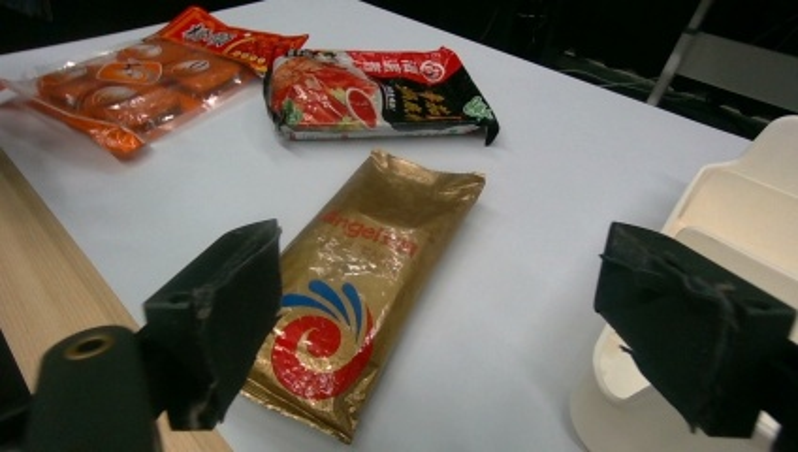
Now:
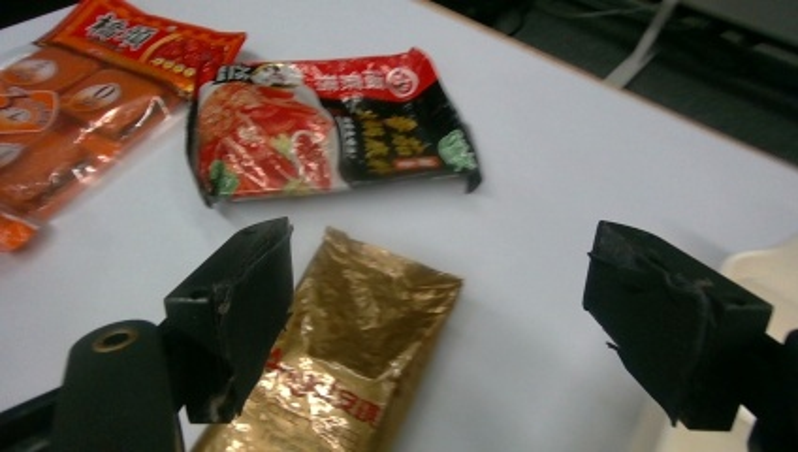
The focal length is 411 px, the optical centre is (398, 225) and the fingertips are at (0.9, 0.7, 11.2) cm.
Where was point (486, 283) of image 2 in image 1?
[501, 201]
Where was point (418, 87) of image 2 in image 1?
[445, 75]
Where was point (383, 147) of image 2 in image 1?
[417, 107]
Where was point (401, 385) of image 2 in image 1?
[434, 236]
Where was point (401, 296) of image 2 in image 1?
[432, 192]
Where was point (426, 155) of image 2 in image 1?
[452, 115]
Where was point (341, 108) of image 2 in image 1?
[384, 81]
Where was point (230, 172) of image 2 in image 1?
[297, 108]
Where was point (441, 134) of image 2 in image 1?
[464, 101]
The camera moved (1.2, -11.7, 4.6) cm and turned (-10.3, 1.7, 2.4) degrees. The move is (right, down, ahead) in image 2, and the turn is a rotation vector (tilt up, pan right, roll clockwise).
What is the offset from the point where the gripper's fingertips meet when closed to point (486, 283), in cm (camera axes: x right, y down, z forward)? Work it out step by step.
Same point in image 1: (501, 201)
Lens distortion: small
With the camera's turn undone = (501, 201) rotated by (10.3, -1.7, -2.4) degrees = (488, 122)
Disparity in y = 122 - 283 = -161 px
Pixels from centre = 122 - 225 = -103 px
Depth = (focal length * move down - pixels from centre * move ahead) / disparity = (411 * (-11.7) - (-103) * 4.6) / (-161) = (-4808.7 - (-473.8)) / (-161) = -4334.9 / (-161) = 26.9 cm
Right of the camera = (x - centre x) * depth / focal length = (486 - 398) * 26.9 / 411 = 5.8 cm
Down from the camera = (y - centre y) * depth / focal length = (283 - 225) * 26.9 / 411 = 3.8 cm
Offset = (right, down, depth) - fingertips = (5.8, 3.8, 26.9) - (0.9, 0.7, 11.2) = (4.9, 3.1, 15.7) cm
Between the fingers? no
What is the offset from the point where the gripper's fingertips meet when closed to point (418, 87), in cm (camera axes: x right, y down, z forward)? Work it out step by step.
Same point in image 1: (445, 75)
Lens distortion: small
With the camera's turn undone = (445, 75) rotated by (10.3, -1.7, -2.4) degrees = (428, -17)
Disparity in y = -17 - 87 = -104 px
Pixels from centre = -17 - 225 = -242 px
Depth = (focal length * move down - pixels from centre * move ahead) / disparity = (411 * (-11.7) - (-242) * 4.6) / (-104) = (-4808.7 - (-1113.2)) / (-104) = -3695.5 / (-104) = 35.5 cm
Right of the camera = (x - centre x) * depth / focal length = (418 - 398) * 35.5 / 411 = 1.7 cm
Down from the camera = (y - centre y) * depth / focal length = (87 - 225) * 35.5 / 411 = -11.9 cm
Offset = (right, down, depth) - fingertips = (1.7, -11.9, 35.5) - (0.9, 0.7, 11.2) = (0.8, -12.6, 24.3) cm
Between the fingers? no
